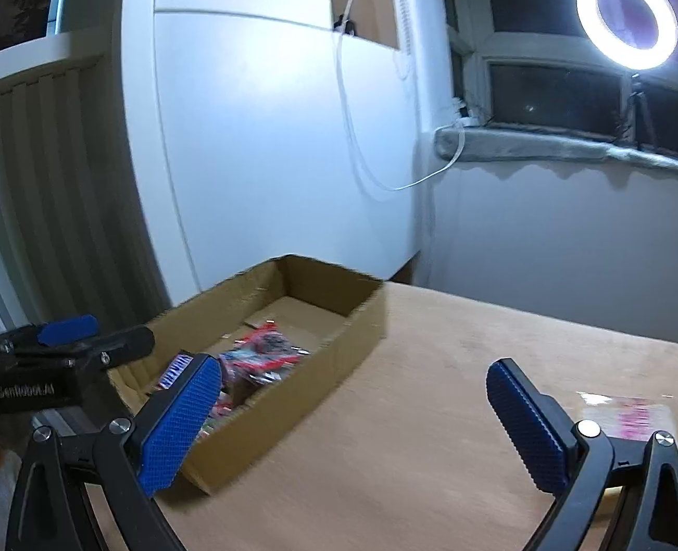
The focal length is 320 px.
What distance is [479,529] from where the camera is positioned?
0.140m

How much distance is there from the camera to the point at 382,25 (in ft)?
2.008

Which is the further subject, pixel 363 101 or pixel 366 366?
pixel 363 101

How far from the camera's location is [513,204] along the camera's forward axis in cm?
65.3

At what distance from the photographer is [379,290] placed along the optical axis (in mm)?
302

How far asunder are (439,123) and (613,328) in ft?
2.393

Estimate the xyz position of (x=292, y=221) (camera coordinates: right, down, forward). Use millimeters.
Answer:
(-67, -77, 452)

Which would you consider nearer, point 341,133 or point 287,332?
point 287,332

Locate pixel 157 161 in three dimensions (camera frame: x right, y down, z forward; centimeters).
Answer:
(-17.8, -10.9, 26.3)

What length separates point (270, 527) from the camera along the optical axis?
0.159 m

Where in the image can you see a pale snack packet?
[626,412]

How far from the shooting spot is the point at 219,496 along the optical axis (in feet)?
0.593

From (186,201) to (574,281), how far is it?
0.791 m

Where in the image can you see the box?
[350,313]

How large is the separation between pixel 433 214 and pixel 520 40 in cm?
102.3

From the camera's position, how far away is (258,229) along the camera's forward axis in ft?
1.317

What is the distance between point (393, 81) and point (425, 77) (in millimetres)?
172

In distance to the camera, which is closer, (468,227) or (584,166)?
(584,166)

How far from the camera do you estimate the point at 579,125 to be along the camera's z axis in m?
0.983
